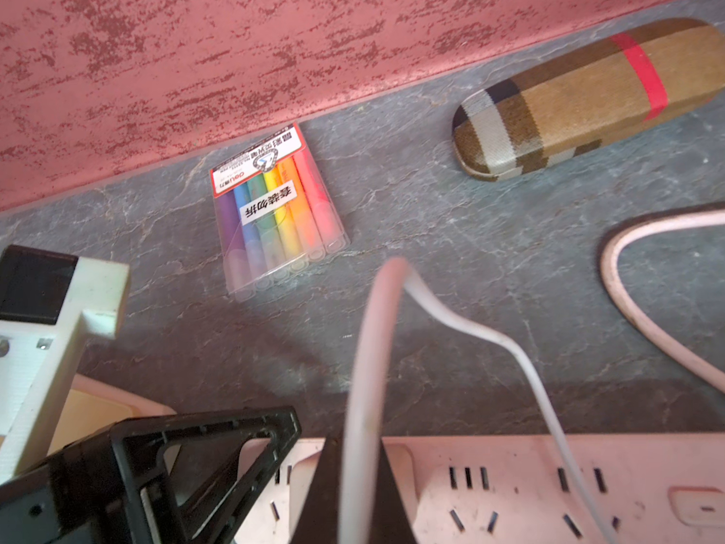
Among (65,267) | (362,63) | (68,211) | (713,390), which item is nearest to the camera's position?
(65,267)

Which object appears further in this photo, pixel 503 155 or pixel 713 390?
pixel 503 155

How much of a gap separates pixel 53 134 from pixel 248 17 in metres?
0.273

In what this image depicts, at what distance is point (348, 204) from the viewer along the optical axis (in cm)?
26.4

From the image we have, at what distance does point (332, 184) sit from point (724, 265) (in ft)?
0.802

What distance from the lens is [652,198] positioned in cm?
20.6

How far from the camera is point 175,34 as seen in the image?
0.902ft

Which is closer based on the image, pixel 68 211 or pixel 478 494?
pixel 478 494

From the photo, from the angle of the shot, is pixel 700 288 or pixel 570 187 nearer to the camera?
pixel 700 288

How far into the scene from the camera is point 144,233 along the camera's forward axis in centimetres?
31.5

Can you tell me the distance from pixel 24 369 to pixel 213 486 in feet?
0.337

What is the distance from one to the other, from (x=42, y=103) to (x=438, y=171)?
0.407m

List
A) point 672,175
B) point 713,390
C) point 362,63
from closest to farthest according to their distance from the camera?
point 713,390
point 672,175
point 362,63

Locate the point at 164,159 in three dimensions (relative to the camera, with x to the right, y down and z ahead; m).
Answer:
(-0.230, -0.121, 0.363)

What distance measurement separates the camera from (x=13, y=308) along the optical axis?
0.399ft

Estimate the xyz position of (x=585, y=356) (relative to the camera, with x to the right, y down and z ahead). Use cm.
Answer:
(11.6, 4.1, 18.0)

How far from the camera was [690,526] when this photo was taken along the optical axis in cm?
12.5

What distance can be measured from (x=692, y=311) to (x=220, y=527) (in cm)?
24.1

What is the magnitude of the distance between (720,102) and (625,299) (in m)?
0.151

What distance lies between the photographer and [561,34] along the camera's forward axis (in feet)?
0.935

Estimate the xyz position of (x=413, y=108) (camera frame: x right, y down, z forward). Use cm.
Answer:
(4.4, -13.5, 29.0)

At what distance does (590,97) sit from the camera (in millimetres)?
205

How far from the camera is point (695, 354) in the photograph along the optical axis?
0.166 m
